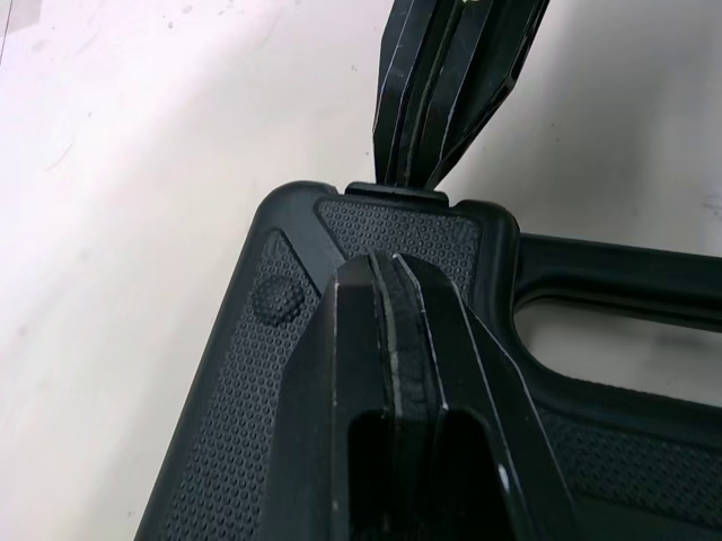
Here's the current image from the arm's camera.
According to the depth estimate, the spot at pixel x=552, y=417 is 8.3 cm from the camera.
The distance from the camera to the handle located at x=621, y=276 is 10.9 cm.
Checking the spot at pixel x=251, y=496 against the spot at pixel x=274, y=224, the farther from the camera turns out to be the spot at pixel x=274, y=224.
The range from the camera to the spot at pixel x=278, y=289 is 10.3 cm.
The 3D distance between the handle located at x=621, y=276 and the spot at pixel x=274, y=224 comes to 8.7 cm.
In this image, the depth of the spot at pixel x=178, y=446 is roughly 9.2 cm.
